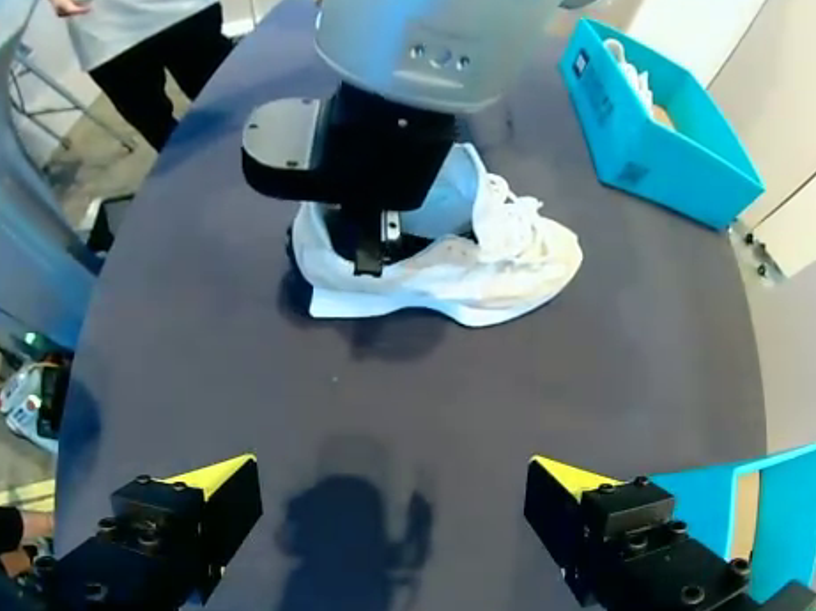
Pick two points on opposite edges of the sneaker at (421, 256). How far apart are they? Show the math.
Real span: about 22.3 cm
Opposite edges: (312, 298), (539, 212)
Span in the image = sqrt((539 - 312)^2 + (298 - 212)^2) = 243 px
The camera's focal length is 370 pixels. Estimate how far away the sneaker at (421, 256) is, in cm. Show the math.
Distance = focal length * real span / span in the image = 370 * 22.3 / 243 = 34.0 cm
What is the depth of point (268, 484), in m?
0.300
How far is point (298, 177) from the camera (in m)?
0.185
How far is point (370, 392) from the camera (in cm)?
33.7
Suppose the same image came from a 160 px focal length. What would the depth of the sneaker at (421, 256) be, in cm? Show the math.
Distance = focal length * real span / span in the image = 160 * 22.3 / 243 = 14.7 cm
